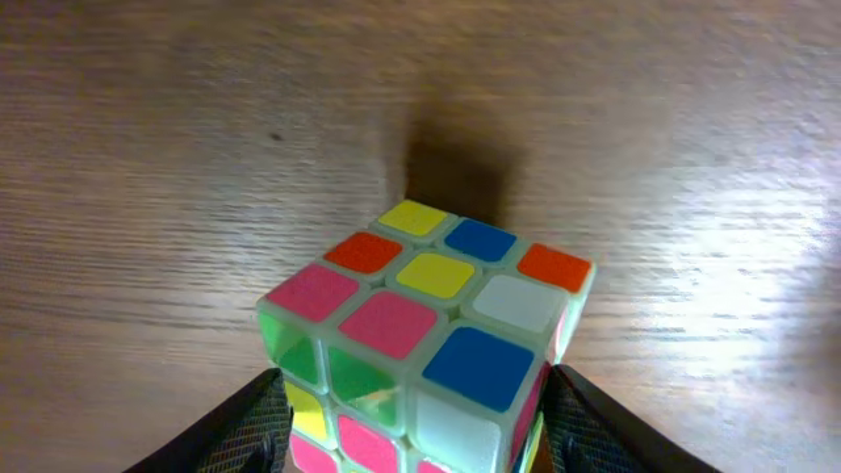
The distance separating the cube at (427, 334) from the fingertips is 0.022 metres.
